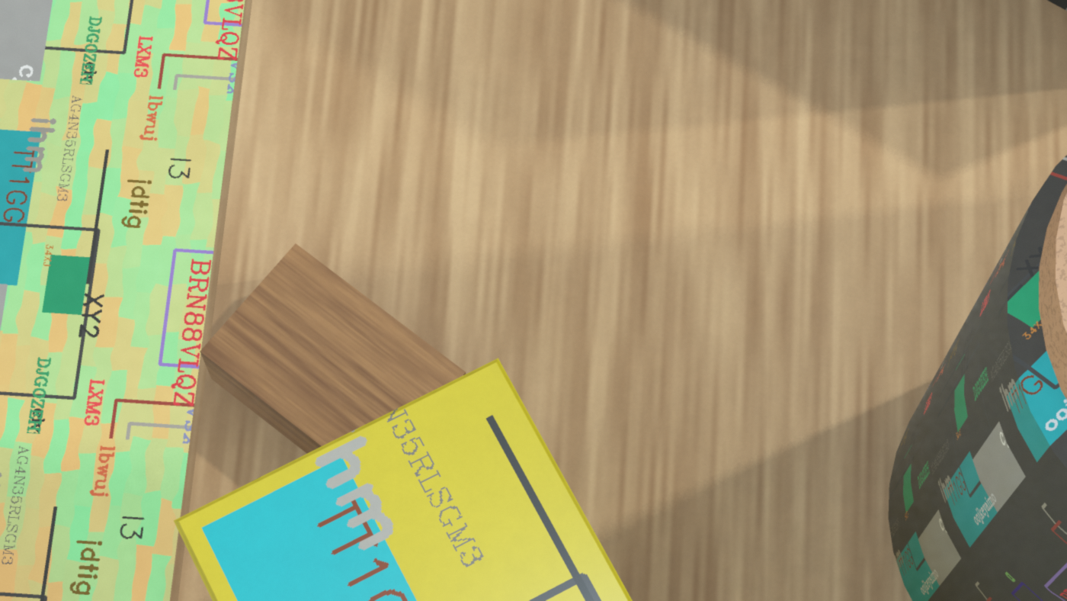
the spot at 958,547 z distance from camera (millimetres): 392
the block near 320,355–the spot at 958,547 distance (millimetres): 130
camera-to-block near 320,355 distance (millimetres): 440
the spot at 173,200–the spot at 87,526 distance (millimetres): 197
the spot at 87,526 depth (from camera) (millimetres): 1227
